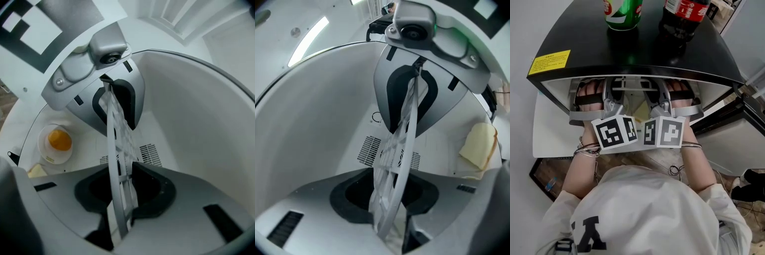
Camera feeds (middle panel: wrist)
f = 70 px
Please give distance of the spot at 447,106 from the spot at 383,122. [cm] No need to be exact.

21 cm

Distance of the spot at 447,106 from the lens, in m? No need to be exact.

0.06 m

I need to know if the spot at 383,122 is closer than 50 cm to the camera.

Yes

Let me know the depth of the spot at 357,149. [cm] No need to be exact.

21 cm

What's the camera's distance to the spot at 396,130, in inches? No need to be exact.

4 in

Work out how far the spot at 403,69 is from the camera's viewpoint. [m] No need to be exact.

0.07 m

